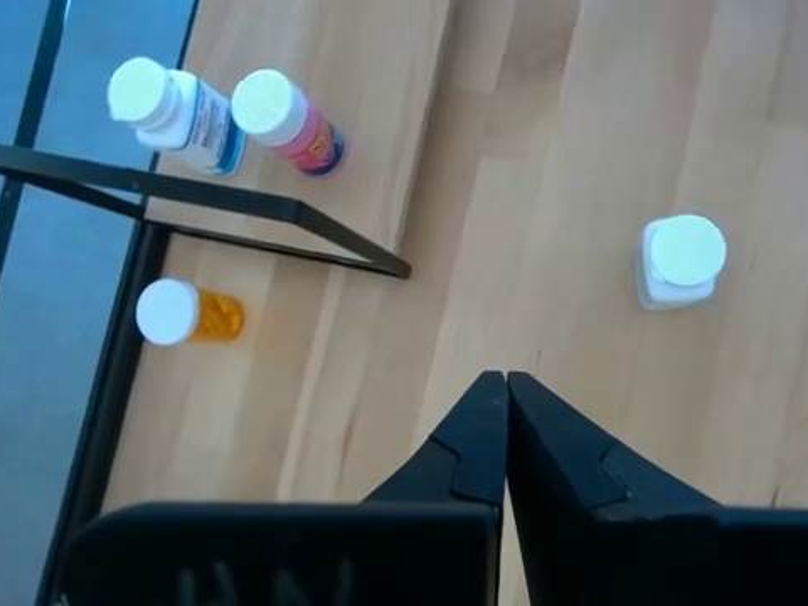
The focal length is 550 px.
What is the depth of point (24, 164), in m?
0.266
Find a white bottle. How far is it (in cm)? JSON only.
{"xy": [167, 103], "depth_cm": 31.6}
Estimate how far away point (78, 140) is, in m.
1.443
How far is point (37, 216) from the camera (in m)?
1.439
